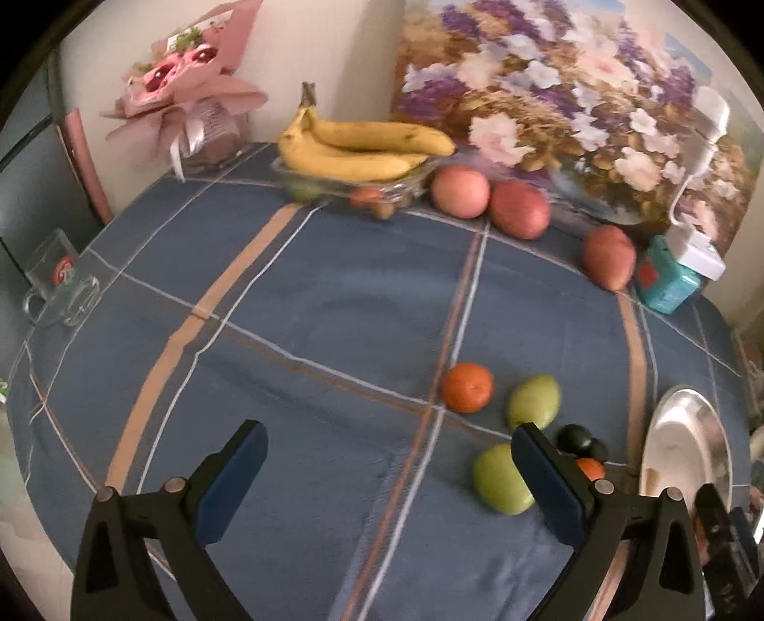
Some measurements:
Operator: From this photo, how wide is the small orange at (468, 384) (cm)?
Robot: 3.7 cm.
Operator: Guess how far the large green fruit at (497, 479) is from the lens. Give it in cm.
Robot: 15.7 cm.
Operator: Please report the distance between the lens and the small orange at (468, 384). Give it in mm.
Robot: 194 mm.
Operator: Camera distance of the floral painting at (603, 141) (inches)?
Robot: 9.3 in.
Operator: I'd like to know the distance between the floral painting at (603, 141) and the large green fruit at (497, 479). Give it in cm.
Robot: 40.7 cm.
